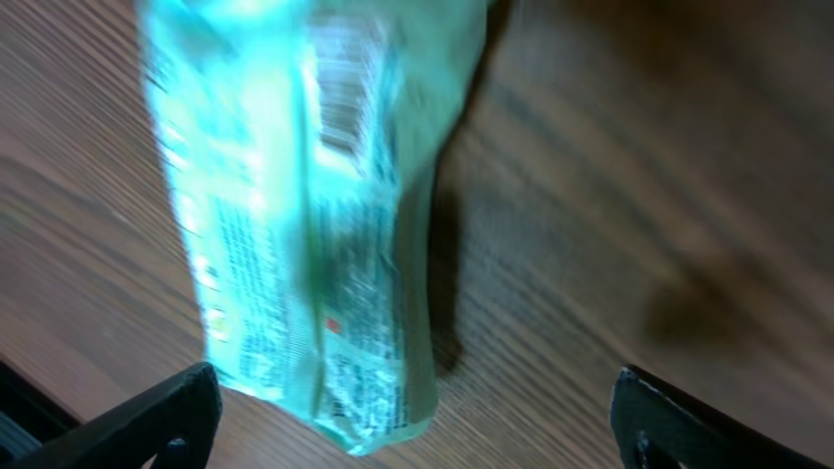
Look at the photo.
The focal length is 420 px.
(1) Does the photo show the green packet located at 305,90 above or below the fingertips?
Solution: above
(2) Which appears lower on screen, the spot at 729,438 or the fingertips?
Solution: the spot at 729,438
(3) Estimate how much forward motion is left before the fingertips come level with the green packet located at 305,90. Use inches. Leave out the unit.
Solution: 0.5
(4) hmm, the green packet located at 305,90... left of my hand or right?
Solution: left
